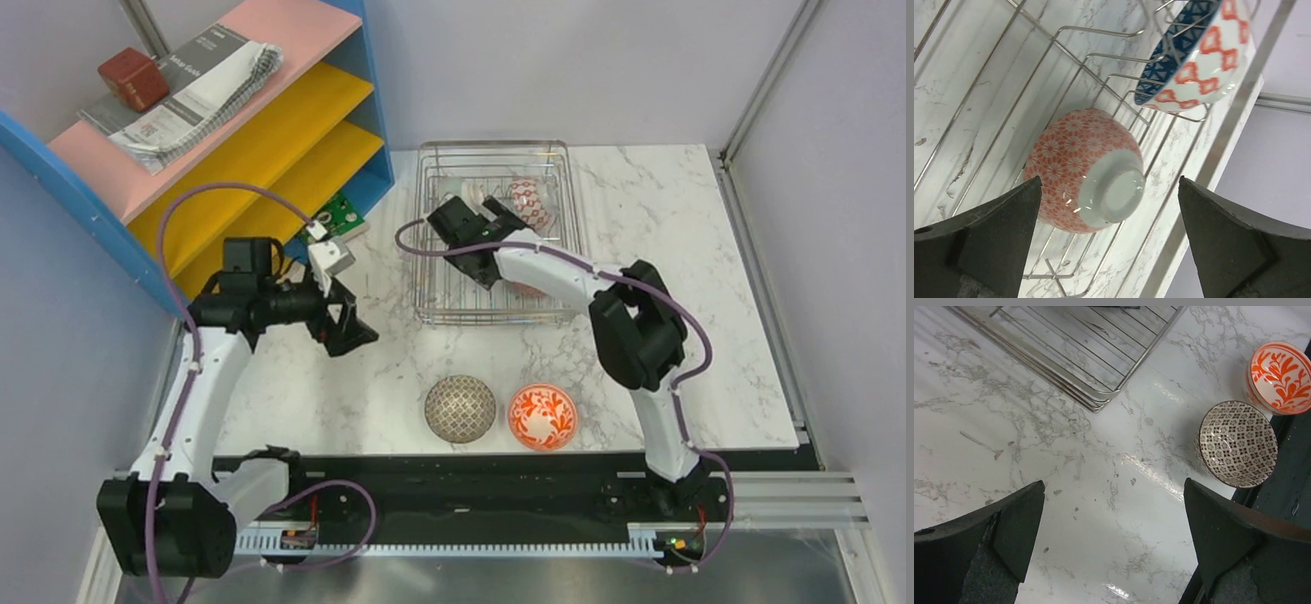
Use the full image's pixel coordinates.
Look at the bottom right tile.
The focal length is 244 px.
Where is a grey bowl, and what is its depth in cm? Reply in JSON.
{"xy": [1238, 444], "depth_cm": 36.3}
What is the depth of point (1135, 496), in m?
0.338
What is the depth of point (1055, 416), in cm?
33.9
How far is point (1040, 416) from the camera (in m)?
0.336
